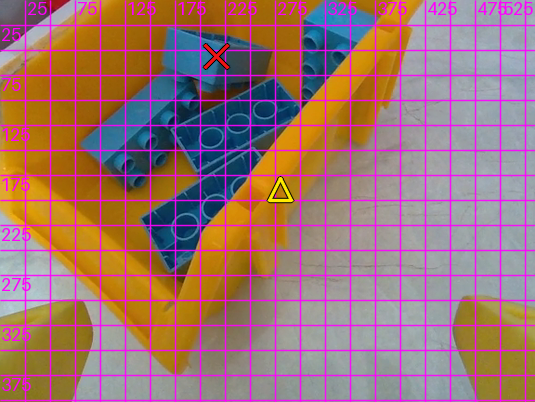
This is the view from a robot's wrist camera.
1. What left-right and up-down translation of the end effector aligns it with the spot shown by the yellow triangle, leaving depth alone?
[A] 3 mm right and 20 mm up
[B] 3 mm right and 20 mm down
A
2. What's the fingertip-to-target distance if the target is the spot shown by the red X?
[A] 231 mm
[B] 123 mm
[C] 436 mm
B
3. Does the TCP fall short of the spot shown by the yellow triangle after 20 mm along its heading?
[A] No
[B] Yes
B
